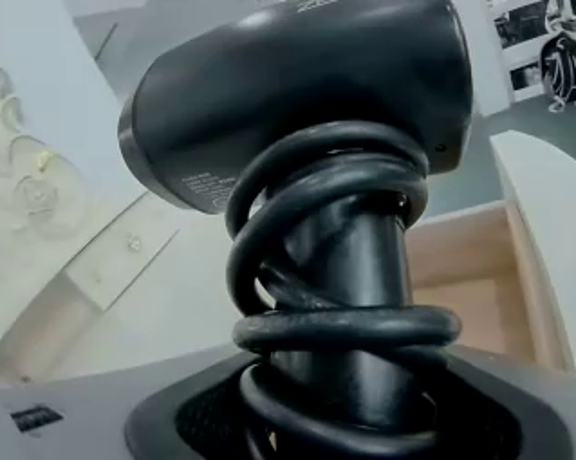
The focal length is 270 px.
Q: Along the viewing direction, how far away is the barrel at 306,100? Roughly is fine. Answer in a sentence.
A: I'd estimate 8 cm.
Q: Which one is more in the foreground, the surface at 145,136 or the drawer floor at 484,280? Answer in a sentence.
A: That would be the surface at 145,136.
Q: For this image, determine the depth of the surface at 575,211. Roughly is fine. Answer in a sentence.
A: The depth is 10 cm.
